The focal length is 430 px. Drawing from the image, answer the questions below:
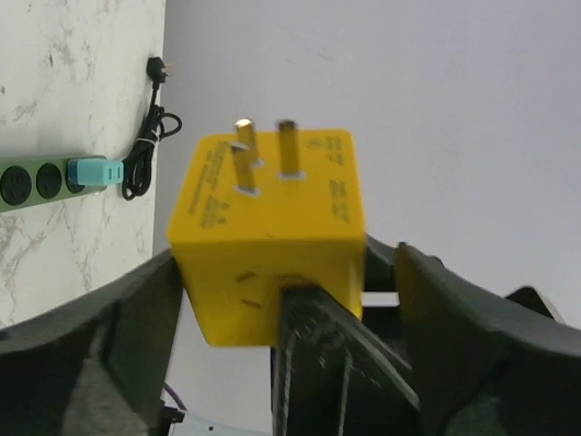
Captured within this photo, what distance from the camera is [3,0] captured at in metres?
0.399

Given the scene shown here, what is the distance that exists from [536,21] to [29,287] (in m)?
0.859

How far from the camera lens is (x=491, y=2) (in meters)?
0.727

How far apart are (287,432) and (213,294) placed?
0.219 ft

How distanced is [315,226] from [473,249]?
2.319 ft

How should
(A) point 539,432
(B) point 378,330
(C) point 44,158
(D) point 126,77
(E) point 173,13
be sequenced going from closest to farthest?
(A) point 539,432 → (B) point 378,330 → (C) point 44,158 → (D) point 126,77 → (E) point 173,13

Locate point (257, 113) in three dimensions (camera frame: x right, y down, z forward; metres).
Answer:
(-0.062, -0.194, 0.790)

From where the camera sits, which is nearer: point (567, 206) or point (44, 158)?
point (44, 158)

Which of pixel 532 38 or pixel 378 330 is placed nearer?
pixel 378 330

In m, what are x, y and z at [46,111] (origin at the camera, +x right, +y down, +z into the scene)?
(-0.269, -0.118, 0.469)

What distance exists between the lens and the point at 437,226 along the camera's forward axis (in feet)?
2.499

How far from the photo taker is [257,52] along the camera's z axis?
0.783 meters

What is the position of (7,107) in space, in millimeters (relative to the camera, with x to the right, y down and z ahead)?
(-277, -108, 415)

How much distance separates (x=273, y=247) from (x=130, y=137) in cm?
59.5

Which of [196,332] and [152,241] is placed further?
[196,332]

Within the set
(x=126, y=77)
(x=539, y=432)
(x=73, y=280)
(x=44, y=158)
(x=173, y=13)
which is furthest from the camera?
(x=173, y=13)

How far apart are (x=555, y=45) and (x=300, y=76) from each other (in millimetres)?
441

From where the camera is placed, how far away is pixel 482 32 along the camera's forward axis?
2.398ft

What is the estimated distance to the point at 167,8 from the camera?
2.614ft

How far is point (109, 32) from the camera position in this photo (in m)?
0.572

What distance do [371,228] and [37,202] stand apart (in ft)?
1.734

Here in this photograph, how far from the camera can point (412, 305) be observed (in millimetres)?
126

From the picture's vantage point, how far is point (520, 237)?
74.6 cm
